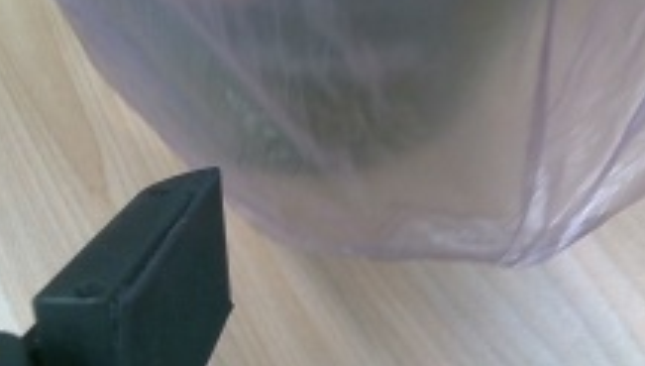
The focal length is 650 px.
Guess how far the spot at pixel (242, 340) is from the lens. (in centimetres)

20.9

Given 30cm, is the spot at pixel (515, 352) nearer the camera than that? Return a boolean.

True

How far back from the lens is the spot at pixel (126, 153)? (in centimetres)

23.7

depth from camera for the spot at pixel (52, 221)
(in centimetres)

22.5

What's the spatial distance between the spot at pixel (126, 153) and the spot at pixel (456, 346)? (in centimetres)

13.3

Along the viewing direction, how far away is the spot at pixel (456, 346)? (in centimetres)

21.0

